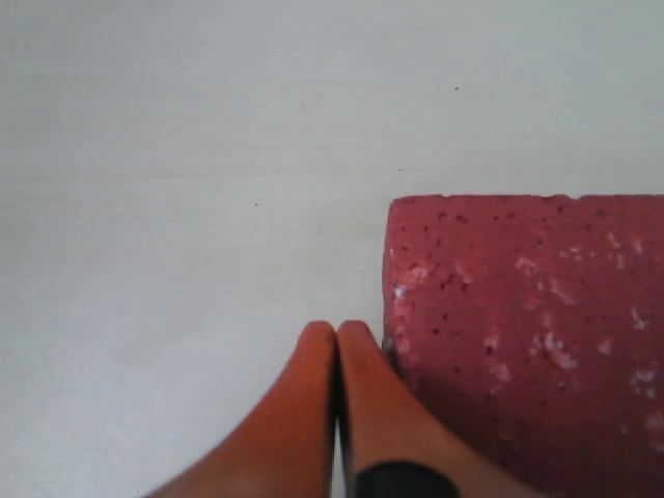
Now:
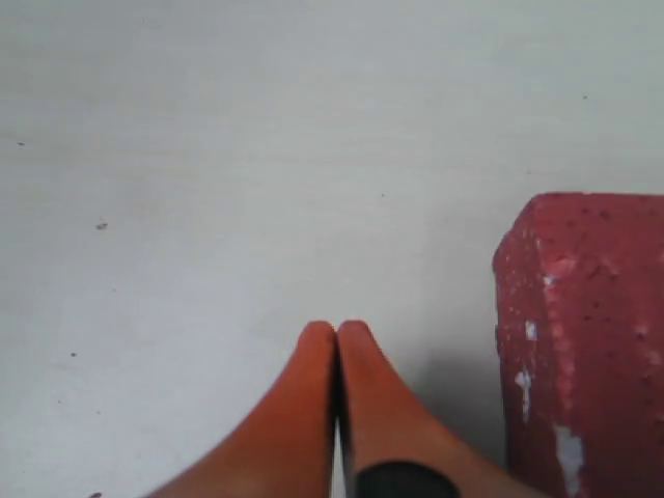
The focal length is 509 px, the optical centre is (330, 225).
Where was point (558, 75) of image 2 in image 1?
[430, 71]
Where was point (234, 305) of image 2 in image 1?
[102, 327]
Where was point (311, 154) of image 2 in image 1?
[185, 166]
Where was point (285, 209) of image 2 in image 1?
[158, 224]
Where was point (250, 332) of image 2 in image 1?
[117, 354]
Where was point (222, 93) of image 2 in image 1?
[96, 111]
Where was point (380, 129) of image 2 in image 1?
[255, 136]
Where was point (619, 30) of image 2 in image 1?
[490, 23]
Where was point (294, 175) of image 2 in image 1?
[167, 190]
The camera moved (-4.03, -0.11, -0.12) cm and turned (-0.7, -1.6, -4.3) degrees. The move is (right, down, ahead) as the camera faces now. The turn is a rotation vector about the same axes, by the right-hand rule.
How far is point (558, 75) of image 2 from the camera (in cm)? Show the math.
Match in image 1: (430, 71)
Lens distortion: small
Without the rotation = (430, 71) rotated by (0.7, 1.6, 4.3) degrees = (457, 72)
Parallax in x = 457 - 558 = -101 px
Pixels from centre = 457 - 330 = 127 px
Depth = (focal length * move right - pixels from centre * move ahead) / parallax = (509 * (-4.03) - 127 * (-0.12)) / (-101) = (-2051.27 - (-15.24)) / (-101) = -2036.03 / (-101) = 20.2 cm
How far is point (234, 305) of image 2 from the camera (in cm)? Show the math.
Match in image 1: (102, 327)
Lens distortion: small
Without the rotation = (102, 327) rotated by (0.7, 1.6, 4.3) degrees = (113, 303)
Parallax in x = 113 - 234 = -121 px
Pixels from centre = 113 - 330 = -217 px
Depth = (focal length * move right - pixels from centre * move ahead) / parallax = (509 * (-4.03) - (-217) * (-0.12)) / (-121) = (-2051.27 - 26.04) / (-121) = -2077.31 / (-121) = 17.2 cm
